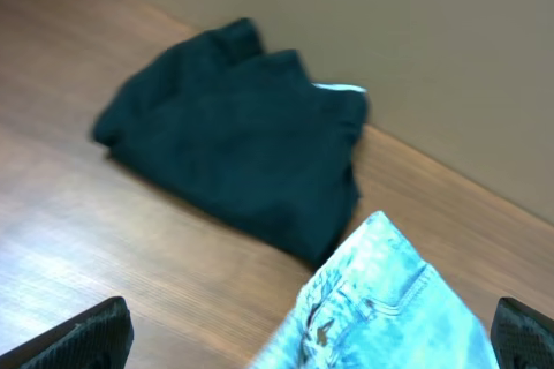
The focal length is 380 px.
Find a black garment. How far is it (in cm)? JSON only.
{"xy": [220, 123], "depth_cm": 42.3}
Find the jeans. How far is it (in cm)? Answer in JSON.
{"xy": [379, 332], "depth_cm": 40.2}
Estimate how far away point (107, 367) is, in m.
0.084
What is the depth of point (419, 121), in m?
0.545
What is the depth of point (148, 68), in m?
0.427
